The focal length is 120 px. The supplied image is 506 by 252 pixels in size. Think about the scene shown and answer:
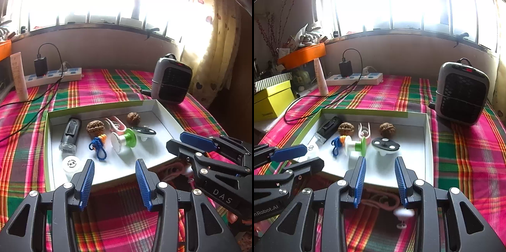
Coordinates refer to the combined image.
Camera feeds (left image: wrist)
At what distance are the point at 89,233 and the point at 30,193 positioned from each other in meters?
0.10

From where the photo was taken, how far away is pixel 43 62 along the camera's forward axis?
29.6 cm

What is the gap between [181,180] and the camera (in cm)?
17.5

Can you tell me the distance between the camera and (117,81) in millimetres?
400

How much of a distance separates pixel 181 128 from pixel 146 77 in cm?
34.8

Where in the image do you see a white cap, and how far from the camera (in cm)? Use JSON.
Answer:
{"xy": [72, 164], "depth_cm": 14.2}

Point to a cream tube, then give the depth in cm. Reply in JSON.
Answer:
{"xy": [18, 76], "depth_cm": 19.7}

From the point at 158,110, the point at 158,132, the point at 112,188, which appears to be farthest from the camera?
the point at 158,110

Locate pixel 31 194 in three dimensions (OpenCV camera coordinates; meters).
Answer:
(-0.063, 0.047, 0.052)

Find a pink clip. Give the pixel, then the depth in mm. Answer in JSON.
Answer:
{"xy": [116, 124], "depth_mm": 220}

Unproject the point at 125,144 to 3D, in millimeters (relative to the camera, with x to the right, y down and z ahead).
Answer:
(0, 29, 185)

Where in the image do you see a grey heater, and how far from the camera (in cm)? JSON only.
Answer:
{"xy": [172, 84], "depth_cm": 29.6}

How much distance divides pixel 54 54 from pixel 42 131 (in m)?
0.41

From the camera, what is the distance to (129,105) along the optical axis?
25.3 centimetres

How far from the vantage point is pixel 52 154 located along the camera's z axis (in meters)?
0.16

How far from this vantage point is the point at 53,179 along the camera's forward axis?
131 mm

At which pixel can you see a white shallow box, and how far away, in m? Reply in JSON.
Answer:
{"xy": [165, 116], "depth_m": 0.257}

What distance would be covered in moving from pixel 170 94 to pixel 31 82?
0.45 m

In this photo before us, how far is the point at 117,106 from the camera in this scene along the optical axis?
0.796ft

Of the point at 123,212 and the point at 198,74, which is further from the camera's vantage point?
the point at 198,74

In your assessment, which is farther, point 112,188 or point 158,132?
point 158,132

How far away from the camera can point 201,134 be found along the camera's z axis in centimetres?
27.6

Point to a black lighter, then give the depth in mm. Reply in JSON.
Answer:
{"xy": [71, 134], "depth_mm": 173}
